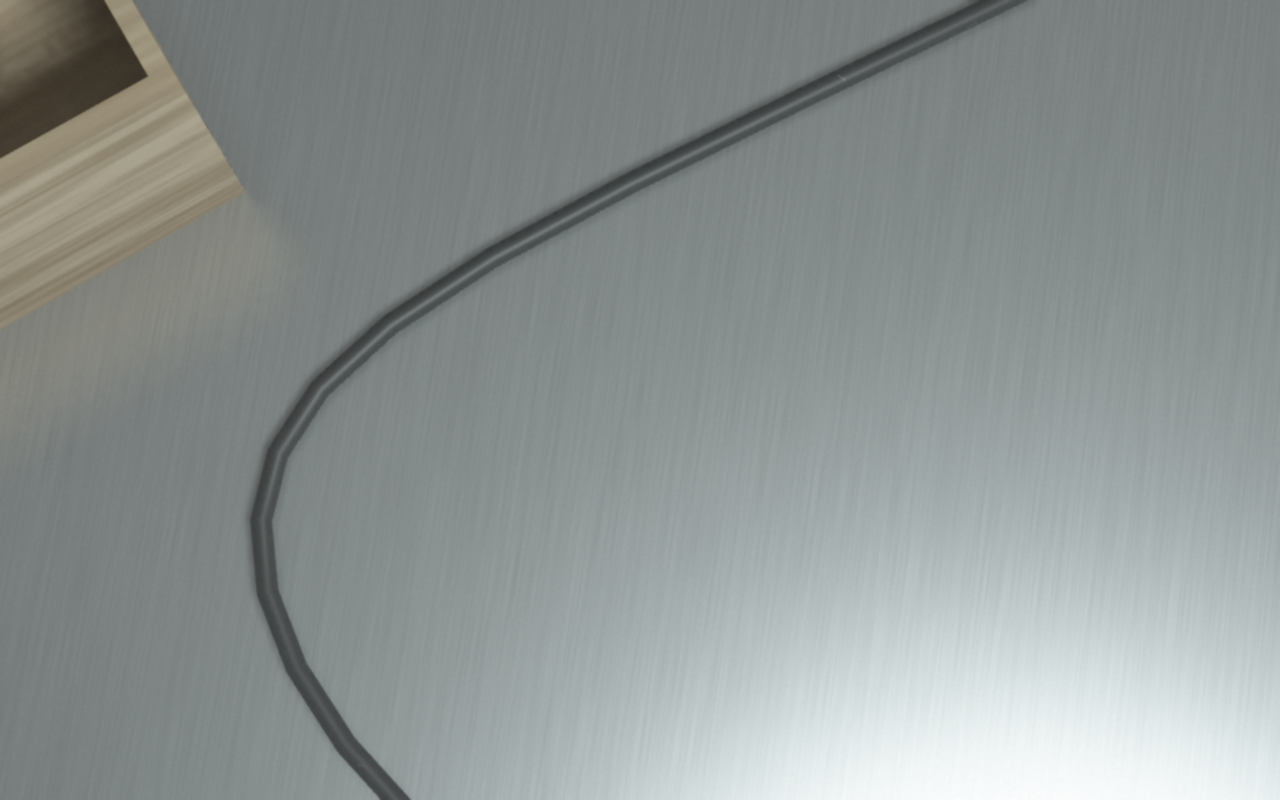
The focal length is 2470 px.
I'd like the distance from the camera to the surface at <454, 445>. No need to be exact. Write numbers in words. Twenty-four inches
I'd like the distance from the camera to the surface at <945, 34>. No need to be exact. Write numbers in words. Twenty-four inches
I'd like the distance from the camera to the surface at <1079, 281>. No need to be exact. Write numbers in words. Twenty-four inches
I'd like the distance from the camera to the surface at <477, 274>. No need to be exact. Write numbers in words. Twenty-four inches
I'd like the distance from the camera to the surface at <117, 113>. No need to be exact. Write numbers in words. Twenty-one inches
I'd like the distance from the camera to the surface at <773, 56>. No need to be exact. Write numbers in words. Twenty-five inches
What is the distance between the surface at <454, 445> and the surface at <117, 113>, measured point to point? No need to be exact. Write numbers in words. Five inches
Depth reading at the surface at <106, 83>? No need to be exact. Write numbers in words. Twenty-four inches
